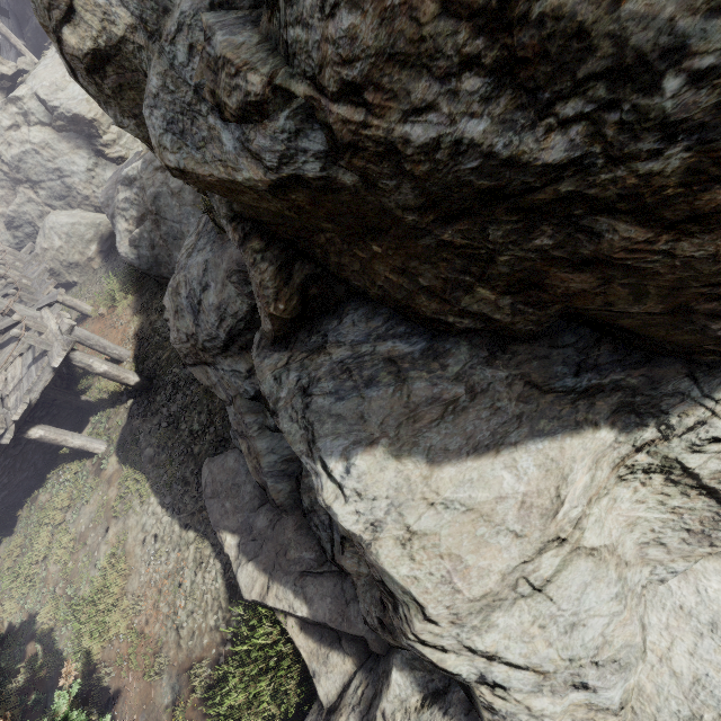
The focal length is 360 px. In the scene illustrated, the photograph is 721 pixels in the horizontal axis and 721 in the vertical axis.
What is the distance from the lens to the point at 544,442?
9.34 ft

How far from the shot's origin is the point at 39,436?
936 cm

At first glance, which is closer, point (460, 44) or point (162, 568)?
point (460, 44)

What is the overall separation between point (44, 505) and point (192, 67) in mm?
13671

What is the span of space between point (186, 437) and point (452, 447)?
799 centimetres

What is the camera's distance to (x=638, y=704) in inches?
109

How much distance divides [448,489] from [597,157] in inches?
91.6

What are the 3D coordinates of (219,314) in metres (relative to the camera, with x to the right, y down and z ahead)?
(-2.22, -0.71, 5.65)

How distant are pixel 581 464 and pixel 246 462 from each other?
5.63m

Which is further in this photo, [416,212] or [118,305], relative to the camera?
[118,305]

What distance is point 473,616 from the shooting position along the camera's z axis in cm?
275

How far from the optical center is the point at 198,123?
2.17 metres

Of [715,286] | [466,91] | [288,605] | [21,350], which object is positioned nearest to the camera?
[466,91]

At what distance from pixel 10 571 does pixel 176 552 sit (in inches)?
233

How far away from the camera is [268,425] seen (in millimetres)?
5914

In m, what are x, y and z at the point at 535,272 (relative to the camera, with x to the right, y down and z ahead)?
(1.01, -0.51, 2.09)

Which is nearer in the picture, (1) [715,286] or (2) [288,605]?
(1) [715,286]

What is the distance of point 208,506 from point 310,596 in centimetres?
308

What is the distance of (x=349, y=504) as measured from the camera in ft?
10.0

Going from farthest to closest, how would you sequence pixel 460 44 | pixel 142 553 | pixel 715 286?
pixel 142 553
pixel 715 286
pixel 460 44

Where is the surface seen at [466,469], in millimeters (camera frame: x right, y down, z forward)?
(846, 863, 2863)

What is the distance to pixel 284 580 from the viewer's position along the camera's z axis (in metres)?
5.13

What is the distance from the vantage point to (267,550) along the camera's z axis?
5.62 meters
